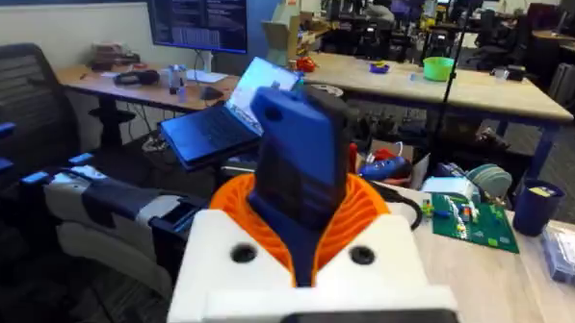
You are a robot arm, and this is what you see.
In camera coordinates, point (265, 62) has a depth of 1189 mm.
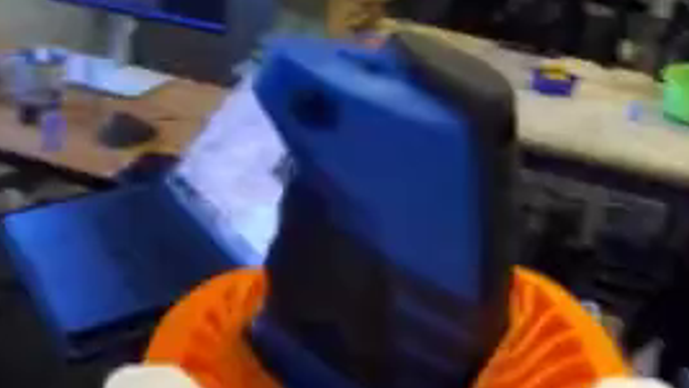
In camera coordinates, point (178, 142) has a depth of 1873 mm.
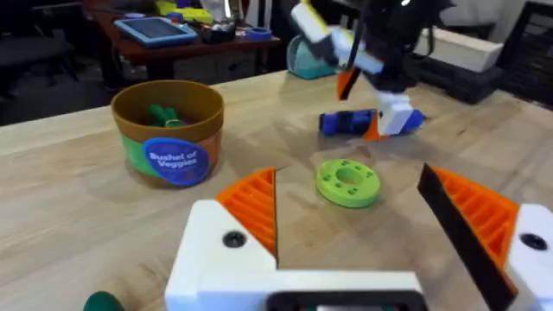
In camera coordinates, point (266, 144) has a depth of 525 mm.
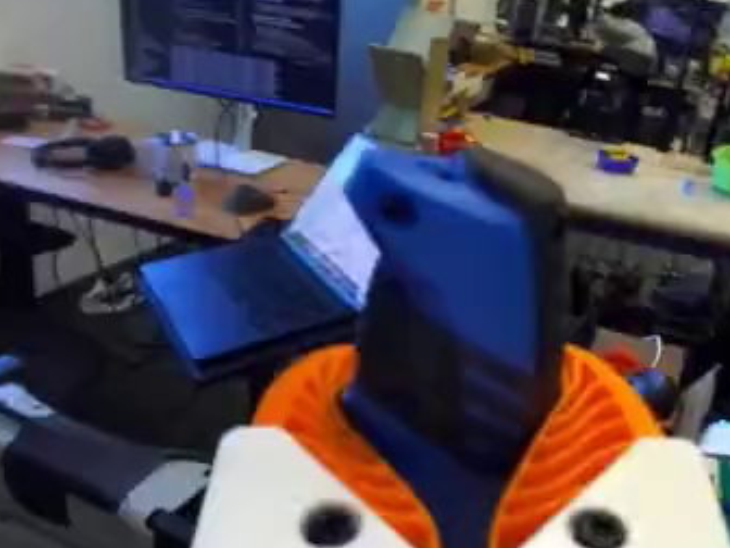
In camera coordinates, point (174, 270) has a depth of 1223 mm.
